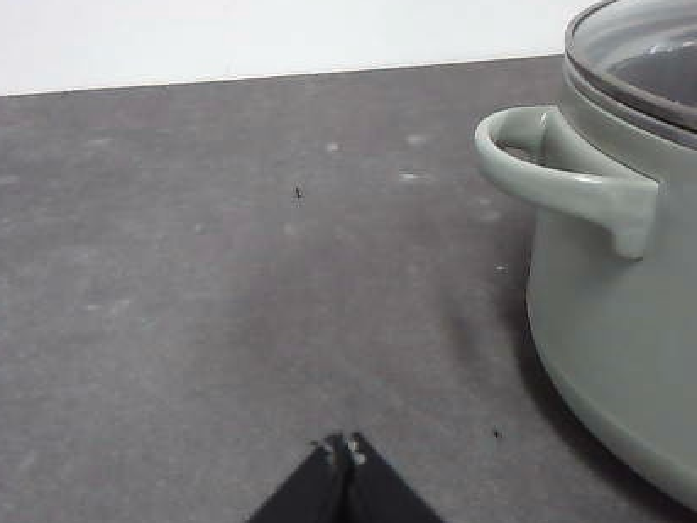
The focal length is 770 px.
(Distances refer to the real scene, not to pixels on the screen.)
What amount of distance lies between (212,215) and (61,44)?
346 mm

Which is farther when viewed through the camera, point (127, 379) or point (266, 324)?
point (266, 324)

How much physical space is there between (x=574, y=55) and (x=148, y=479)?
22.1cm

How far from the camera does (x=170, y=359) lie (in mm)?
362

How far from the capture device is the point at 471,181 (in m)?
0.523

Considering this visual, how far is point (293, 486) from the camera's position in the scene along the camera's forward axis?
0.107m

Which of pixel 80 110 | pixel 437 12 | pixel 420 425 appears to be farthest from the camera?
pixel 437 12

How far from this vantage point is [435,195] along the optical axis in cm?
50.8

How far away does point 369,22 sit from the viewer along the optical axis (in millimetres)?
758

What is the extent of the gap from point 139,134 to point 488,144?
453 mm

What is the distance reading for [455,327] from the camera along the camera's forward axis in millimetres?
375

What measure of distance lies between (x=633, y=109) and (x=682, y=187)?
0.096 feet

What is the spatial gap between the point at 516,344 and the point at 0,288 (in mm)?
282

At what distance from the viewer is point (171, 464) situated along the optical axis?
301mm

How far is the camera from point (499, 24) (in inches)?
30.48

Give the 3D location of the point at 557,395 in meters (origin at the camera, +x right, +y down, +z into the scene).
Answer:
(0.089, 0.057, 0.326)

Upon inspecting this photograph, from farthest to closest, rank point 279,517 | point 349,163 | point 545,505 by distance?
point 349,163
point 545,505
point 279,517

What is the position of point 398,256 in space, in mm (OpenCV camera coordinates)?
(29, -3, 440)

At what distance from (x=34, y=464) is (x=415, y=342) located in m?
0.174

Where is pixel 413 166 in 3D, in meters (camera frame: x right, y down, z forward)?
(0.046, -0.067, 0.550)

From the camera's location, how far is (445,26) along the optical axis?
0.773 m

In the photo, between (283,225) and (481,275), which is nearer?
(481,275)

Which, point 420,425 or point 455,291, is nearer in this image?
point 420,425
